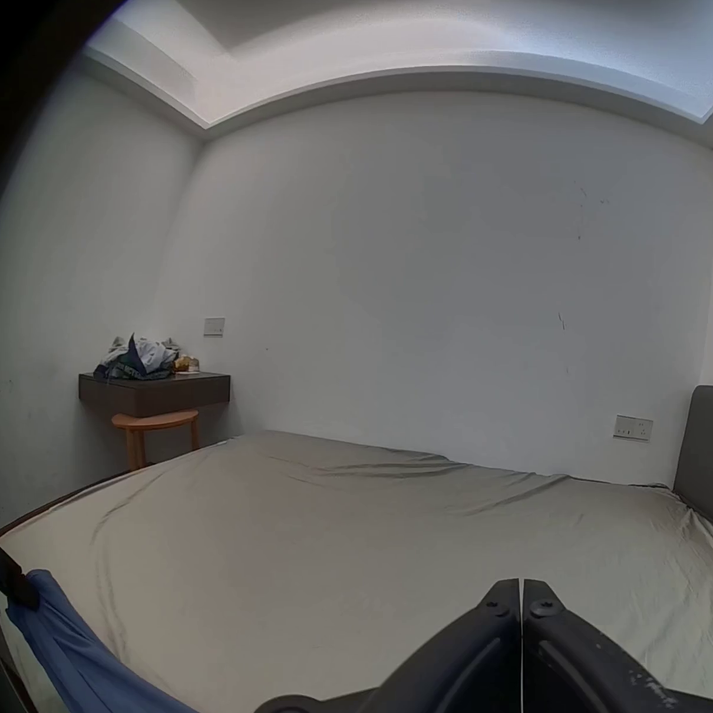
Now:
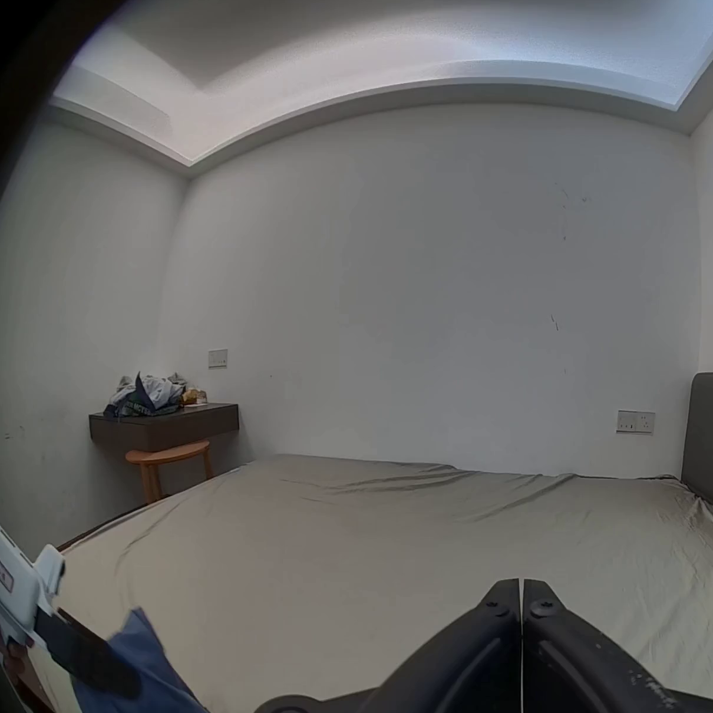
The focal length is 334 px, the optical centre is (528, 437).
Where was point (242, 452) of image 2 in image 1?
[231, 425]
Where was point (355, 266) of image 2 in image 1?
[364, 244]
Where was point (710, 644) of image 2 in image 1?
[705, 656]
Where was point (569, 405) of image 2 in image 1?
[568, 405]
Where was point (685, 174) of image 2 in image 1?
[705, 187]
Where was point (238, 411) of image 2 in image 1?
[230, 382]
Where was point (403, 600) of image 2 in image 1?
[394, 593]
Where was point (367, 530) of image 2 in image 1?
[356, 516]
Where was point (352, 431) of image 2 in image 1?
[345, 413]
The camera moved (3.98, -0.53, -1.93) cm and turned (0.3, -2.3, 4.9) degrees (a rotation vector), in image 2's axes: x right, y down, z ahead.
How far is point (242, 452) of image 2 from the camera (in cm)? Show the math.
In image 1: (231, 425)
Lens distortion: too large to triangulate
Depth ≈ 138.0 cm
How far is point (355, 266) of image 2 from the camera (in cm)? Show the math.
In image 1: (364, 244)
Lens distortion: too large to triangulate
Depth ≈ 125.9 cm
